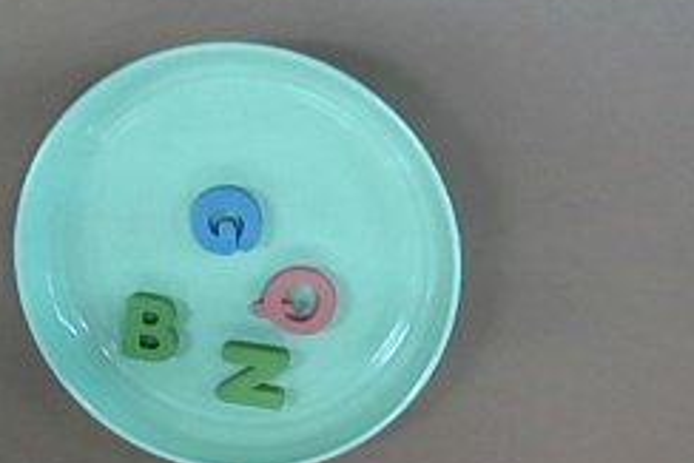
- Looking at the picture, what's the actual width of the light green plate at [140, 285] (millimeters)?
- It measures about 199 millimeters.
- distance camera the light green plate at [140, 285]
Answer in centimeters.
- Around 51.4 centimeters.
